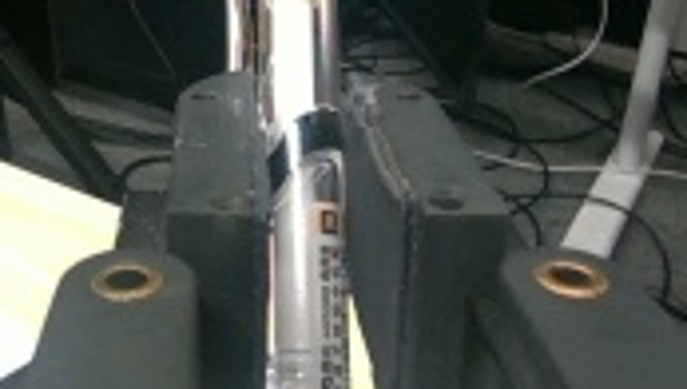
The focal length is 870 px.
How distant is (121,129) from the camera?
153.3 centimetres

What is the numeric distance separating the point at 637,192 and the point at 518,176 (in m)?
0.190

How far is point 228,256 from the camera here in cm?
7.6

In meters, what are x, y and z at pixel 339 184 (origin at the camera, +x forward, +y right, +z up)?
(0.103, -0.001, 0.001)

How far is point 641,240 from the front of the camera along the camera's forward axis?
1.455 m

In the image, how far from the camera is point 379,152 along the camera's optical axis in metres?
0.090

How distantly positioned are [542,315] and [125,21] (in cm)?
144.9

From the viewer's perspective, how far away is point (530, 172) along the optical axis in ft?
5.148

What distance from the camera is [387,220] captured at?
3.30 inches

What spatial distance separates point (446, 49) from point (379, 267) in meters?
1.565

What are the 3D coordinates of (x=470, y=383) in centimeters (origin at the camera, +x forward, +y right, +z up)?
(8.1, 1.1, -1.6)

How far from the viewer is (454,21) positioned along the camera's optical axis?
1555 millimetres

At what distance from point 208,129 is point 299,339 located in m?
0.025

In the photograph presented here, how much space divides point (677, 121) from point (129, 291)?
70.92 inches

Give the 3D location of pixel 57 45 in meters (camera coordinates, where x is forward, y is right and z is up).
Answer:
(1.480, -0.512, 0.265)

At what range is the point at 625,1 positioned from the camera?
5.887 feet

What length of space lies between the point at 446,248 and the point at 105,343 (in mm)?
30

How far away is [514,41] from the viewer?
75.94 inches
